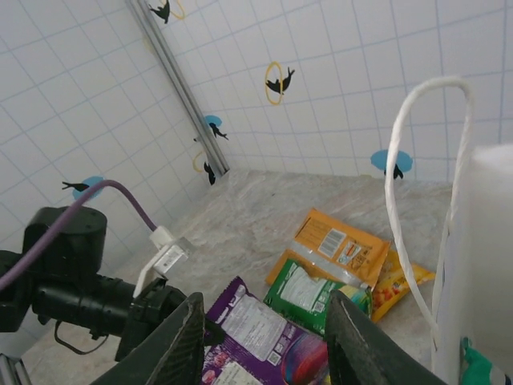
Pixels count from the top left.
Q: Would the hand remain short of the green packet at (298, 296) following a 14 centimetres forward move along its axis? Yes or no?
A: Yes.
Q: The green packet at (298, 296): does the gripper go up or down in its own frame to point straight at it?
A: Down.
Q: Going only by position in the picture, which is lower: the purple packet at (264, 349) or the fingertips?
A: The purple packet at (264, 349).
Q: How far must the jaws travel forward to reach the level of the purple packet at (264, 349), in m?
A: Approximately 0.168 metres.
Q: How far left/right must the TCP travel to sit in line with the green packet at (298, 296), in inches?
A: Right: 1.9 inches.
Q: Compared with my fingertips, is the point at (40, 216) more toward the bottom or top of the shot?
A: Top.
